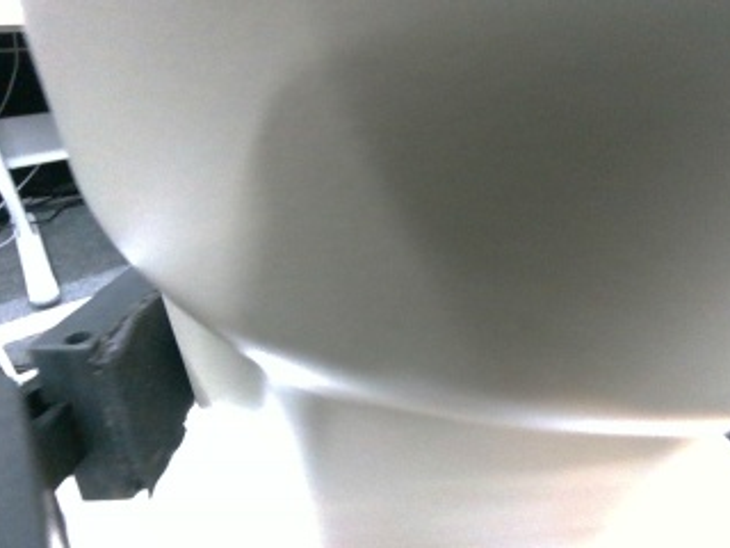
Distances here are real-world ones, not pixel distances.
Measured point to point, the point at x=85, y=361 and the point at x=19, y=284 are 177cm apart.
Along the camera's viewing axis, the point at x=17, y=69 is 163cm out.
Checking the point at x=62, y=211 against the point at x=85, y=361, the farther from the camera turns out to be the point at x=62, y=211.
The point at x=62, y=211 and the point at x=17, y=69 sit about 48cm from each other.
